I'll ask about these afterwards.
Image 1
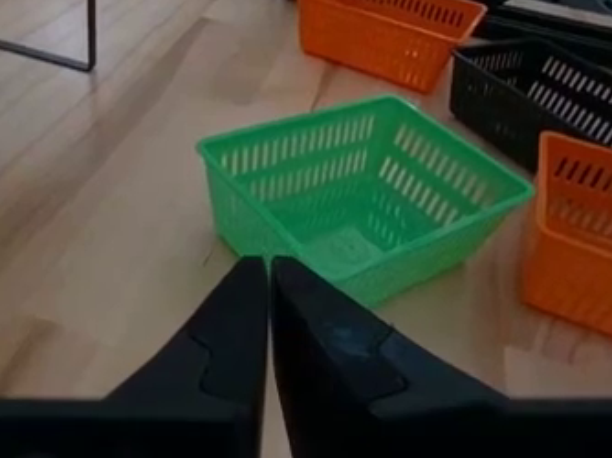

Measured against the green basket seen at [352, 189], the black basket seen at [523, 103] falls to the right in the image.
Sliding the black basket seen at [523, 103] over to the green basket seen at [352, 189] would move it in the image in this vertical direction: down.
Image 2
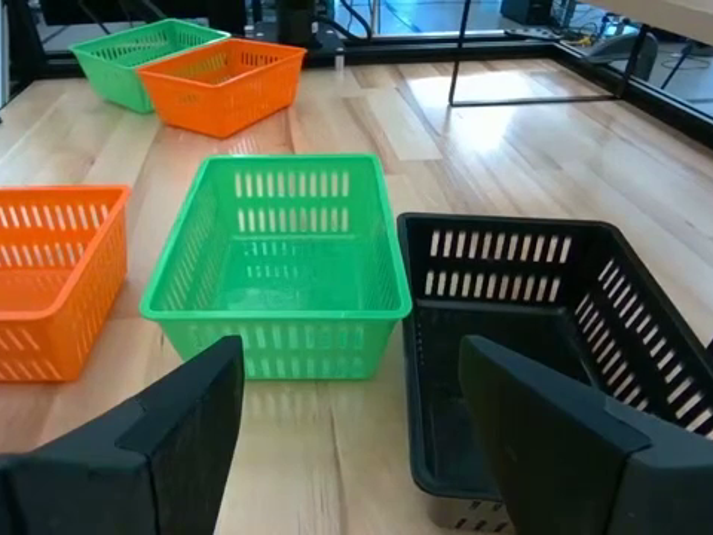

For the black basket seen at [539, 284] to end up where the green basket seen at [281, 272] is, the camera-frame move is 145 millimetres left, 6 millimetres up and 42 millimetres forward.
